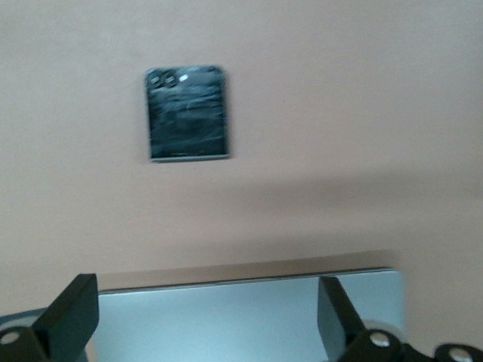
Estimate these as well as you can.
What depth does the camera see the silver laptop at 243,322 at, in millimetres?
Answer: 364
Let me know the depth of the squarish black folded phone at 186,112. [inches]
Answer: 13.7
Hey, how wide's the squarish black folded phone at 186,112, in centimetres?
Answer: 7.5
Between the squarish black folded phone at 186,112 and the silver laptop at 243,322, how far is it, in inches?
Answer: 8.3
